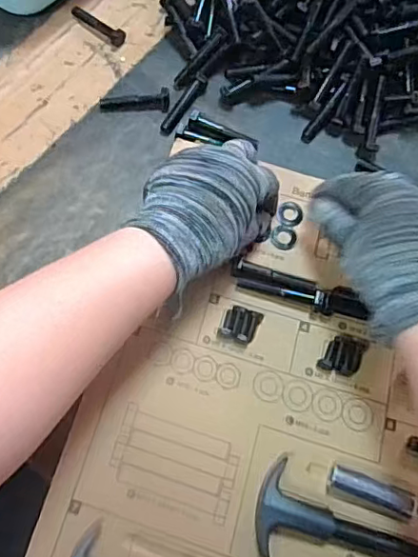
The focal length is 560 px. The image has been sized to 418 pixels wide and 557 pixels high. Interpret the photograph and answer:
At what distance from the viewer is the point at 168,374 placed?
0.389 meters

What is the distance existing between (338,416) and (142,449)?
13.0cm

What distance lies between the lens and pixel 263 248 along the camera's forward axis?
16.71 inches

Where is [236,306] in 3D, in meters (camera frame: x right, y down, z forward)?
(0.018, 0.018, 0.401)

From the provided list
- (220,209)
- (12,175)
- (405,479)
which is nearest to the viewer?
(220,209)

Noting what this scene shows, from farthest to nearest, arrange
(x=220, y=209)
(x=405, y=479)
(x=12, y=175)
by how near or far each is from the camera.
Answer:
(x=12, y=175), (x=405, y=479), (x=220, y=209)

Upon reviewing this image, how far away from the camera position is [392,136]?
484 mm

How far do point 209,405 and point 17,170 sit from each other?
0.802 feet

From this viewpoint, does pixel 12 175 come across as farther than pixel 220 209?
Yes

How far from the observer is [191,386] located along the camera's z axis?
38.8 cm

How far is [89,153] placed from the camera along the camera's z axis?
1.508 ft

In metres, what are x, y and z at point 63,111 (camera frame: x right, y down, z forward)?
(-0.128, -0.146, 0.471)

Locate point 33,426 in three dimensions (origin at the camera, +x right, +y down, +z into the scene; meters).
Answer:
(-0.088, 0.073, 0.282)

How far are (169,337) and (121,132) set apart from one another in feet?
0.608

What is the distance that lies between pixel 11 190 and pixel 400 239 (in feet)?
0.975

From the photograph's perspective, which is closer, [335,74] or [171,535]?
[171,535]

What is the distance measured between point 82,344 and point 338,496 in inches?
7.63

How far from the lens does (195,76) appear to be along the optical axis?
1.543 ft

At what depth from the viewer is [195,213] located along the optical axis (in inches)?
13.49

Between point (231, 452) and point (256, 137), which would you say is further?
point (256, 137)

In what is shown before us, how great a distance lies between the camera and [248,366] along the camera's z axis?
15.62 inches

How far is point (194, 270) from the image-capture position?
0.344 meters

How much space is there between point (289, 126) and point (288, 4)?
0.104 m
